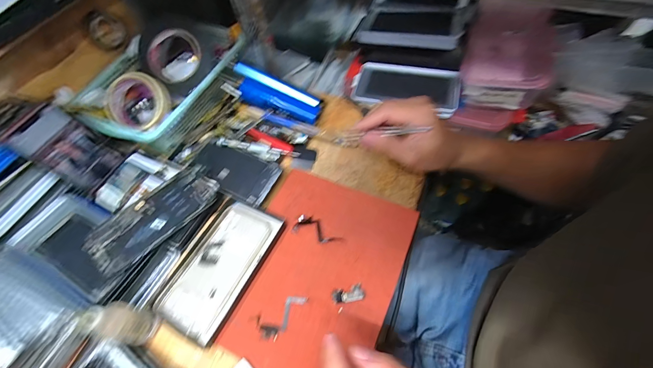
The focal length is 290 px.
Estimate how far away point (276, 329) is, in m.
0.346
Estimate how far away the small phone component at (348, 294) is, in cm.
35.1
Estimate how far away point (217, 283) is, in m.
0.386
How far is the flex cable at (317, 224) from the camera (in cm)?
39.3
